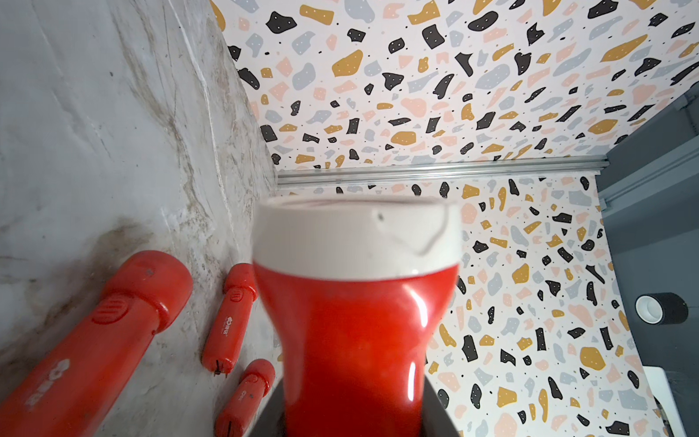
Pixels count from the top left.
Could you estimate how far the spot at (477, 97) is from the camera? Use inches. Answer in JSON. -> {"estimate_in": 25}
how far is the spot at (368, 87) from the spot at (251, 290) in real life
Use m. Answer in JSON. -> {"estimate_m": 0.42}
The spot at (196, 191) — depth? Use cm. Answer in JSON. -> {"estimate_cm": 31}
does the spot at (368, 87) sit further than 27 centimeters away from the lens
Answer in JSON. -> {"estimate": true}
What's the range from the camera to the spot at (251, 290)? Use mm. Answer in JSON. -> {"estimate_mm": 372}
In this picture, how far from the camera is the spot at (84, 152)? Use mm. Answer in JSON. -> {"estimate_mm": 176}
